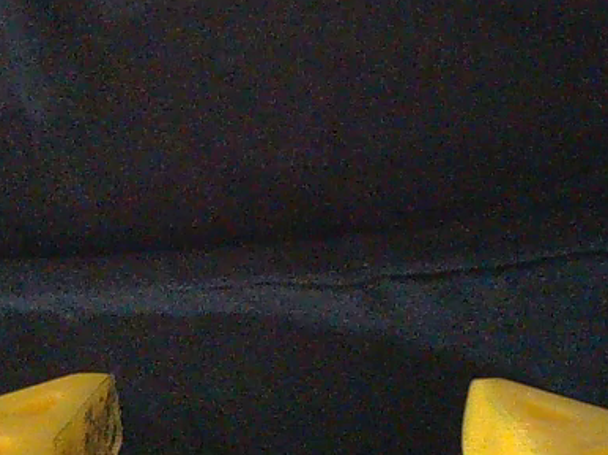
(1) What distance is the surface at (x=278, y=325) from the camera at?
[a] 27.8 centimeters
[b] 15.9 centimeters
Solution: b
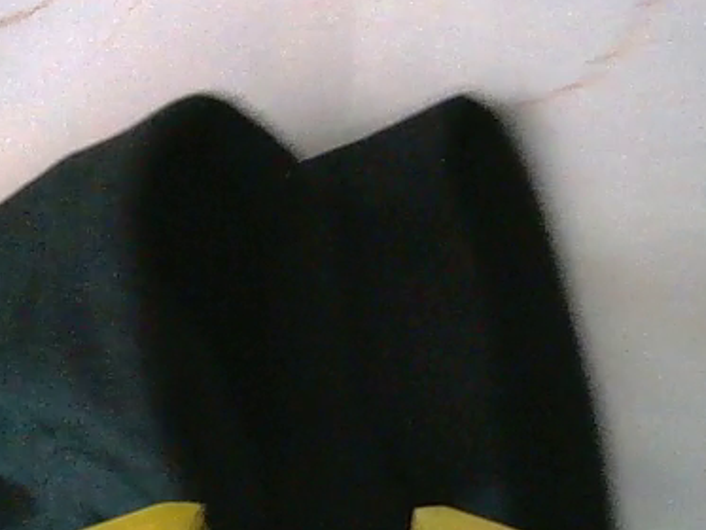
(2) What distance is the surface at (x=354, y=116) from the camera at?
[a] 27.3 centimeters
[b] 6.8 centimeters
[c] 3.4 centimeters
[d] 13.6 centimeters
Solution: d
